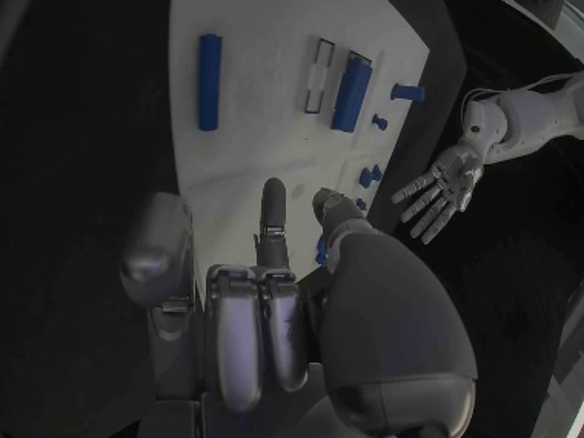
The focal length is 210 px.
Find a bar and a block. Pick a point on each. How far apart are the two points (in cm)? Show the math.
Bar: pixel (208, 80), depth ~ 10.2 cm
Block: pixel (351, 91), depth ~ 17.0 cm
Offset in the image plane ~ 10.7 cm
Depth offset = 17.0 - 10.2 = 6.8 cm
Distance = sqrt(offset in the image plane**2 + depth offset**2) = sqrt(10.7**2 + 6.8**2) = 12.7 cm
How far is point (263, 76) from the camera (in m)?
0.138
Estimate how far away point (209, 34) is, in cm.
9.4
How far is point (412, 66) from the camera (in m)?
0.259
